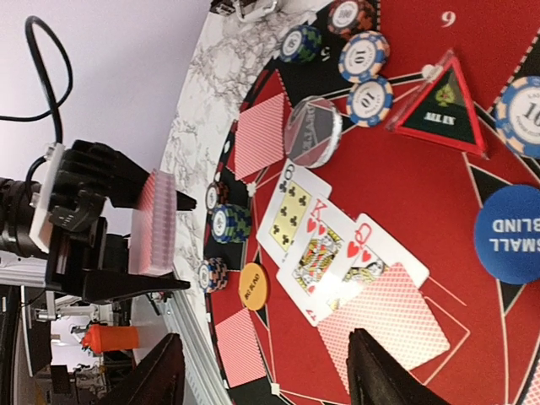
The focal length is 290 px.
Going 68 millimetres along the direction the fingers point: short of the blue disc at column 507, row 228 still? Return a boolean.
False
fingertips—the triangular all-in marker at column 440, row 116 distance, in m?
That's about 0.152 metres.
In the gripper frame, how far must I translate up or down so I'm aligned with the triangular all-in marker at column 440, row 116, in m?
In the tool frame, the vertical correction needed to align with the triangular all-in marker at column 440, row 116 is 0.069 metres up.
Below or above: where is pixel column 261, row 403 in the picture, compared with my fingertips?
Pixel column 261, row 403 appears below the fingertips in the picture.
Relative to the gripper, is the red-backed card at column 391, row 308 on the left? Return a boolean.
False
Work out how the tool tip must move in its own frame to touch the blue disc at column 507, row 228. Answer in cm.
The TCP reaches the blue disc at column 507, row 228 after a tool-frame translation of 11.9 centimetres right, 2.8 centimetres up and 2.9 centimetres forward.
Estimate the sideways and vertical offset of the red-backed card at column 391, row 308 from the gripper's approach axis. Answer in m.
To center the red-backed card at column 391, row 308 on the tool axis, the gripper moves 0.079 metres right and 0.044 metres down.
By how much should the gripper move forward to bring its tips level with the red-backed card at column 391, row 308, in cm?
5.4 centimetres.
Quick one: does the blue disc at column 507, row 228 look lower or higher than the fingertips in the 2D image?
In the 2D image, the blue disc at column 507, row 228 appears higher than the fingertips.
